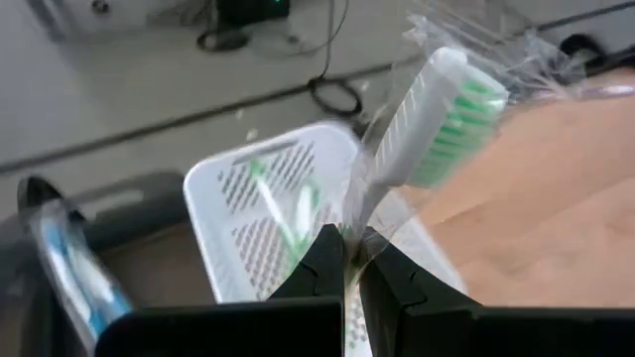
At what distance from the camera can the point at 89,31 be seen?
2.14 meters

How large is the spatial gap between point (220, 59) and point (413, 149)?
2.12 meters

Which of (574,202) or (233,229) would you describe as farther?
(574,202)

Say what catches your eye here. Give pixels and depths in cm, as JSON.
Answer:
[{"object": "white toothbrush", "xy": [417, 125], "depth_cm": 8.0}, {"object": "blue toothbrush", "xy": [68, 268], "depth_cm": 23.2}]

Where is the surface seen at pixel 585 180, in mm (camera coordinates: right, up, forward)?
(318, 1, 380)

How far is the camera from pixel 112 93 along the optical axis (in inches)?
69.22

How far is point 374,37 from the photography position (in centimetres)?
216.0

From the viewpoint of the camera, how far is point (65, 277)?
0.23 m

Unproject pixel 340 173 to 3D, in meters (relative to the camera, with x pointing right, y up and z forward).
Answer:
(0.021, 0.009, 0.319)

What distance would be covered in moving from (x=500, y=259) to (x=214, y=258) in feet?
0.89

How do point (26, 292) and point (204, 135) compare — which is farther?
point (204, 135)

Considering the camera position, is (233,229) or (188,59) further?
(188,59)

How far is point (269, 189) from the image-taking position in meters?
0.32

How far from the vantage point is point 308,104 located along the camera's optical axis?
5.657ft

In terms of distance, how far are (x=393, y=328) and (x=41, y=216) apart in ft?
0.95

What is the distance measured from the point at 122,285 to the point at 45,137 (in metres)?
1.74

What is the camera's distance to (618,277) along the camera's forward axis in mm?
310

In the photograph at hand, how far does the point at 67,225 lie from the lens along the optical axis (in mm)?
250
